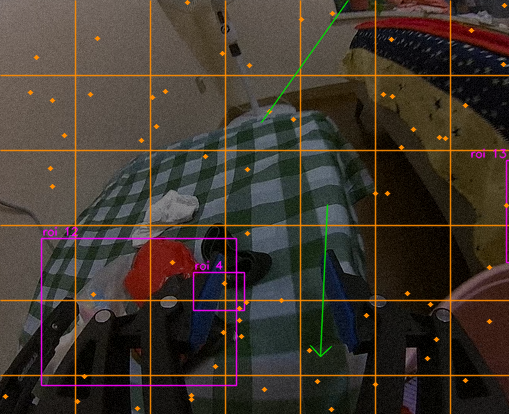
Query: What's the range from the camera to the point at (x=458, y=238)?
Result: around 29.3 centimetres
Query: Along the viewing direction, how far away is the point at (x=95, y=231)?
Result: around 32.0 centimetres
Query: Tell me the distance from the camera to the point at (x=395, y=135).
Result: around 53.8 centimetres
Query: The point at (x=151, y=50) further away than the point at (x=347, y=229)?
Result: yep
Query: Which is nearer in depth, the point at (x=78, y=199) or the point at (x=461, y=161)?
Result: the point at (x=461, y=161)
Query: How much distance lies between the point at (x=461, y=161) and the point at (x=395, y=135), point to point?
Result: around 33.1 centimetres
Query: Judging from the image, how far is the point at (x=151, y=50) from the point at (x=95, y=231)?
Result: around 73.4 centimetres
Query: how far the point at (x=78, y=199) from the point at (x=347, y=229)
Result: around 50.7 centimetres
